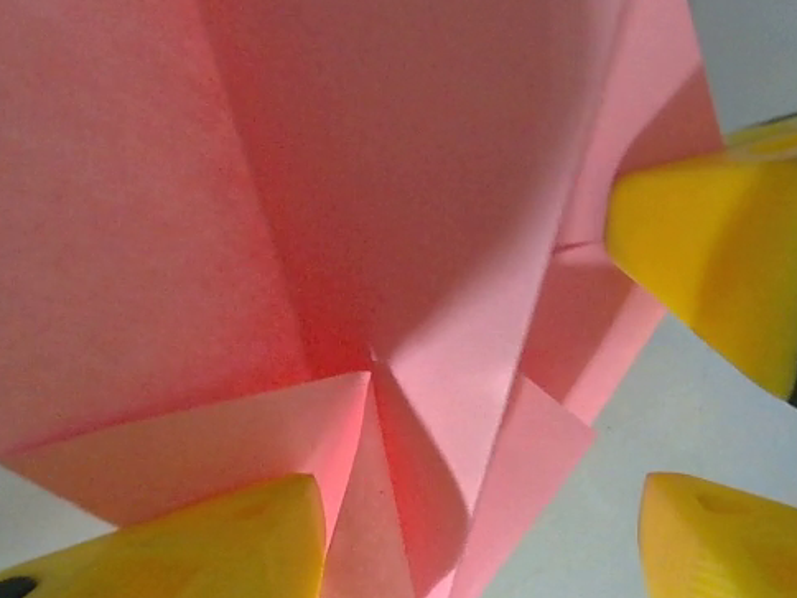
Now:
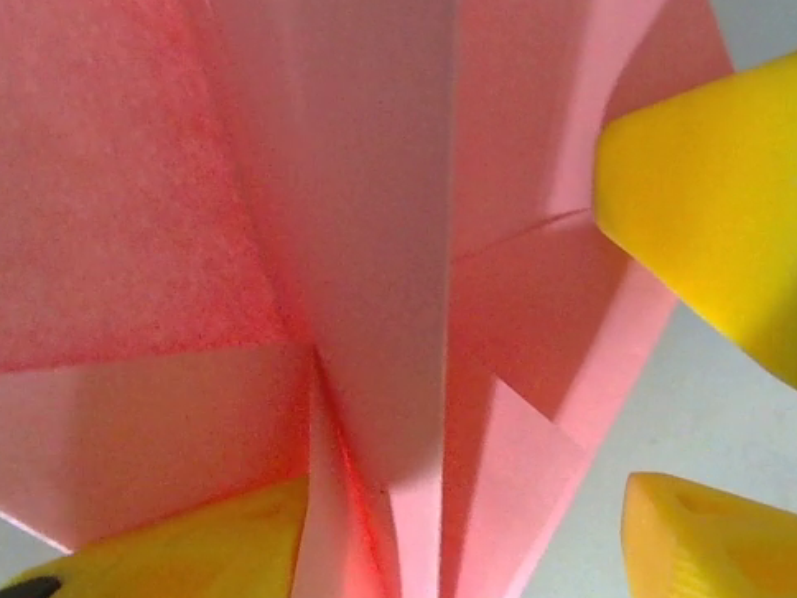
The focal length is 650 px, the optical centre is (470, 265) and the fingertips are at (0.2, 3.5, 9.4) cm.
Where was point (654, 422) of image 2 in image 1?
[633, 404]
